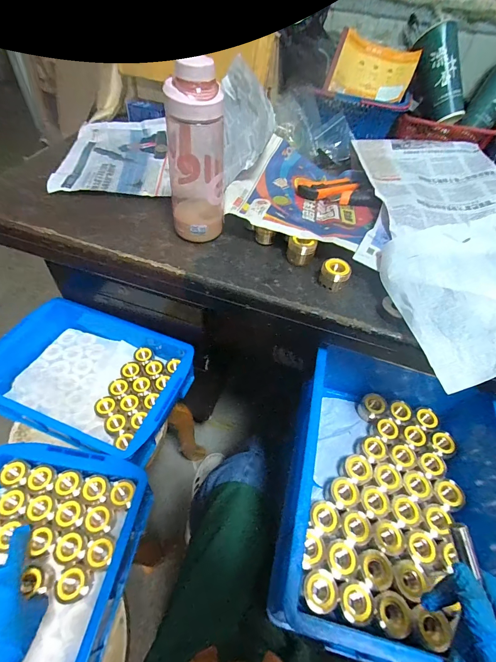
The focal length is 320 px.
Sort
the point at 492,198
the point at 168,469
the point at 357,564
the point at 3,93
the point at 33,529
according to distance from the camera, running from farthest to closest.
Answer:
the point at 3,93 > the point at 168,469 > the point at 492,198 > the point at 33,529 > the point at 357,564

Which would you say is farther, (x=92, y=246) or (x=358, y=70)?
(x=358, y=70)

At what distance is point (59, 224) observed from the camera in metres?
0.494

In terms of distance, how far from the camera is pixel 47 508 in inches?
18.26

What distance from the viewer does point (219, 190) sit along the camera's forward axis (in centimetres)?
47.7

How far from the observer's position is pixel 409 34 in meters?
0.690

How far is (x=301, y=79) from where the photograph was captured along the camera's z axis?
26.76 inches

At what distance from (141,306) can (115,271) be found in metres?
0.154

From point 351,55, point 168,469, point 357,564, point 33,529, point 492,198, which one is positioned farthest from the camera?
point 168,469

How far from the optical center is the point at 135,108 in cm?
71.2

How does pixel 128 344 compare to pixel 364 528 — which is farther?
pixel 128 344

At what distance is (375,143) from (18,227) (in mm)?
647

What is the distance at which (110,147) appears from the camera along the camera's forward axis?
662 millimetres

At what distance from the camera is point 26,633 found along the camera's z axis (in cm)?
33.8

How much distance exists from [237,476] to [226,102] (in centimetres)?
70.4

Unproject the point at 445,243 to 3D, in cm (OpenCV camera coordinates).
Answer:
(26.9, -11.9, 44.3)

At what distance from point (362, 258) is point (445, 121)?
0.489 m

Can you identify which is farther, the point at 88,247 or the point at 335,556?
the point at 88,247

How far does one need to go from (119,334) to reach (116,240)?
0.928 feet

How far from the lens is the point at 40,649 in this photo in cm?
39.2

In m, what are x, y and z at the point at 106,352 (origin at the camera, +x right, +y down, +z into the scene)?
(-0.312, 0.047, 0.715)

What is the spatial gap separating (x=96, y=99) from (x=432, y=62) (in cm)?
72.7

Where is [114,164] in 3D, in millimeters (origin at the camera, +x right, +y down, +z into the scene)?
(-258, -321, 626)
